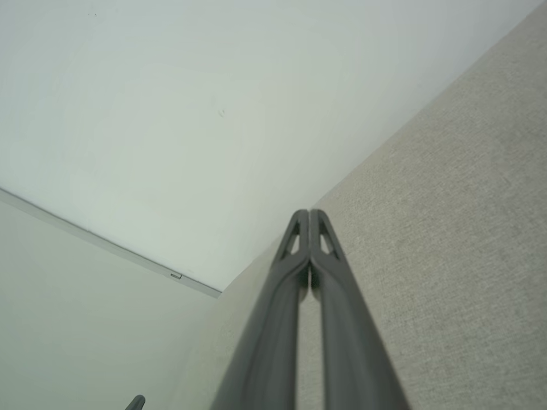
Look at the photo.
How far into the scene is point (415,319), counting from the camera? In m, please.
0.206 m
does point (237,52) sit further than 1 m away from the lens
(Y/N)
N
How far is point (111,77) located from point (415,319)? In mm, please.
743 mm
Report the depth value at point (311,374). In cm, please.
27.5 cm
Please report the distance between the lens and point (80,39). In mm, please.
609 mm
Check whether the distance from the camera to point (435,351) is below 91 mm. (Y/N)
N
